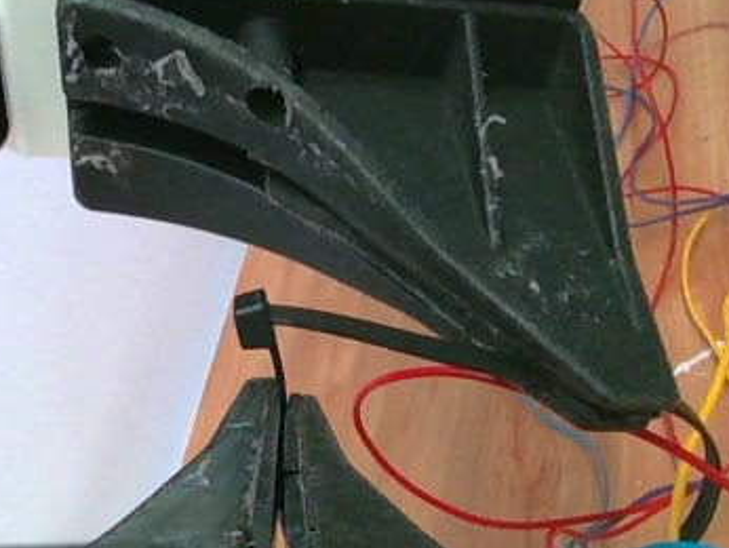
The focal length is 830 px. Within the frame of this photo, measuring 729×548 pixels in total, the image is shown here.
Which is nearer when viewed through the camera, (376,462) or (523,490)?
(523,490)

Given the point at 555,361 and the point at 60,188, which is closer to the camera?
the point at 555,361

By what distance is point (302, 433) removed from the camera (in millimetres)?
115

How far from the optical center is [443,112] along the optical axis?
0.529 feet

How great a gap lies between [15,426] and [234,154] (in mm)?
480

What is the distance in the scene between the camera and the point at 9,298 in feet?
1.972

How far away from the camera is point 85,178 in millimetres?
168

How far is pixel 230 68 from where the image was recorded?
0.142 m

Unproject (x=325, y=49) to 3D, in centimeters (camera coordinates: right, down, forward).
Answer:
(-0.8, -4.3, 16.0)

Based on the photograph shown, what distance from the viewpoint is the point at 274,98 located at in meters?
0.145

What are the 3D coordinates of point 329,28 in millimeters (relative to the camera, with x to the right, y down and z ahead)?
(-7, -46, 157)

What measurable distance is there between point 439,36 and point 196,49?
48 millimetres

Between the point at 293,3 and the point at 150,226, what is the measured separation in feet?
1.940

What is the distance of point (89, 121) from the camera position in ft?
0.529

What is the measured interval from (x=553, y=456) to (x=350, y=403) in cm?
16.1

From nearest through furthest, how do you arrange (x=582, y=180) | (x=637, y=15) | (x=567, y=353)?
(x=567, y=353)
(x=582, y=180)
(x=637, y=15)

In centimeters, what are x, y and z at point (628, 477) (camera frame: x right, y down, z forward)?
(9.4, 7.3, 30.1)

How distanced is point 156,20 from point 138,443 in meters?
0.532

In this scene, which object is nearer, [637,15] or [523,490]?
[523,490]

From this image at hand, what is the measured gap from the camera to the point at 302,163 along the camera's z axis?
0.485 feet

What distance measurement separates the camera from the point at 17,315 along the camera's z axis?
0.601 metres

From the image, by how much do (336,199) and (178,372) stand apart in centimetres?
55.8

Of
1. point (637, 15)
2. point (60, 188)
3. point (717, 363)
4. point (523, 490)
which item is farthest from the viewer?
point (60, 188)
